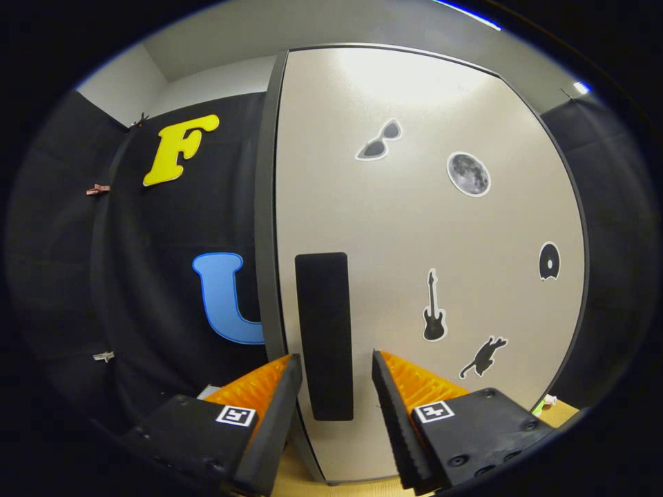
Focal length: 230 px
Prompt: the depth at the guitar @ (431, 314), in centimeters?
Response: approximately 16.0cm

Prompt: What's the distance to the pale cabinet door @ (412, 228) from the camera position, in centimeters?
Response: approximately 16.6cm

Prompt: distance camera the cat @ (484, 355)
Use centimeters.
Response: approximately 15.4cm

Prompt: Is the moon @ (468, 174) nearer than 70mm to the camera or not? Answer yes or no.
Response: no

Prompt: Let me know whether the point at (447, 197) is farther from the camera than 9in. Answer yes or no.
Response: no

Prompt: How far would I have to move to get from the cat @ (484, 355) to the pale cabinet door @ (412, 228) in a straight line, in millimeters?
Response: approximately 157mm

